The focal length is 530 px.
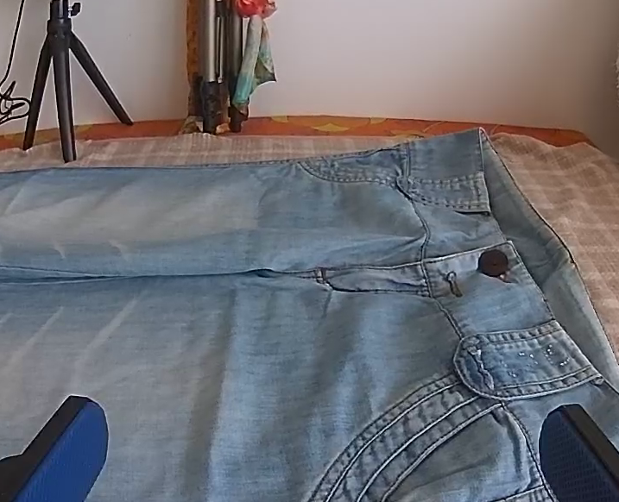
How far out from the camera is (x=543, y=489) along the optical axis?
0.829 ft

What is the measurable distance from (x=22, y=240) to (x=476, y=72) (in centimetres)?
59.8

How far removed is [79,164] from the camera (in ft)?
1.952

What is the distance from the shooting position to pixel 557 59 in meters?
0.673

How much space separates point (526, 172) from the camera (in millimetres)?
591

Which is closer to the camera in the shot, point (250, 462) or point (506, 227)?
point (250, 462)

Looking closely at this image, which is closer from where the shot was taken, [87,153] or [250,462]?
[250,462]

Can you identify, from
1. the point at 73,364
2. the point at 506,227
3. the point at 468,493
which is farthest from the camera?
the point at 506,227

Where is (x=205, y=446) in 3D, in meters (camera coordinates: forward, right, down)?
(0.283, -0.059, 0.109)

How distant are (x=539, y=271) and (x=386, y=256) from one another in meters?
0.124

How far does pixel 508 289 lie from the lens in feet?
1.241

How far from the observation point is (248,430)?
11.55 inches

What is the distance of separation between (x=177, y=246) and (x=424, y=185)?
0.802ft

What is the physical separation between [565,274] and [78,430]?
1.250 feet

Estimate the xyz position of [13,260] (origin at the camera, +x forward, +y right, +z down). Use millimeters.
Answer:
(413, -254, 8)

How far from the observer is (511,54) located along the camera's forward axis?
672mm

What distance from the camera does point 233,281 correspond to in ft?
1.324

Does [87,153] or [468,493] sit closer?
[468,493]

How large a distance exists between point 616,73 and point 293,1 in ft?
1.483

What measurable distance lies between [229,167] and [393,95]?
0.905 feet

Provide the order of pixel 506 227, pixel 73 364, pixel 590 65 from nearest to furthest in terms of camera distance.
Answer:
1. pixel 73 364
2. pixel 506 227
3. pixel 590 65

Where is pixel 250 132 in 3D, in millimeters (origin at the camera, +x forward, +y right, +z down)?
(680, -76, -152)

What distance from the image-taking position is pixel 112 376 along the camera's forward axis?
0.323 metres
